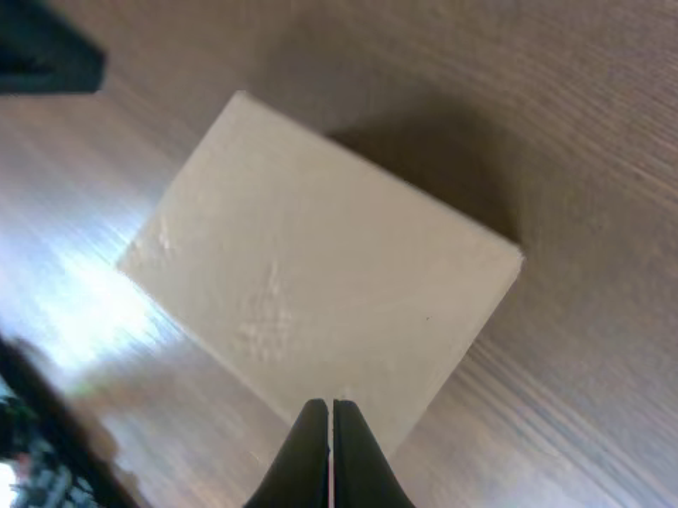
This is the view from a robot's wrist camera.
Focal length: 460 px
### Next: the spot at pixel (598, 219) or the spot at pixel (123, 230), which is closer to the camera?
the spot at pixel (598, 219)

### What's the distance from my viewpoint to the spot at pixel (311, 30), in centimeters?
38.3 cm

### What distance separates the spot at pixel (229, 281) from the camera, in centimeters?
25.8 cm

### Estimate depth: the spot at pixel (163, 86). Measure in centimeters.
44.5 cm

